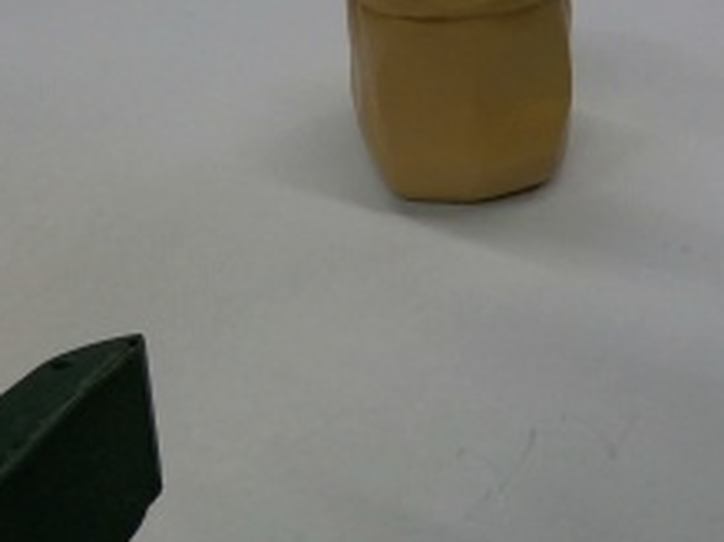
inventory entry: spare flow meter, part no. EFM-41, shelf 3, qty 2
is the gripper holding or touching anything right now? no, nothing
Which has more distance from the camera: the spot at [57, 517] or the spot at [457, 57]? The spot at [457, 57] is further.
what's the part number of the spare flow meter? EFM-41
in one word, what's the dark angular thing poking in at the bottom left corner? gripper
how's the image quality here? it's a bit soft and grainy, with dim, even lighting.
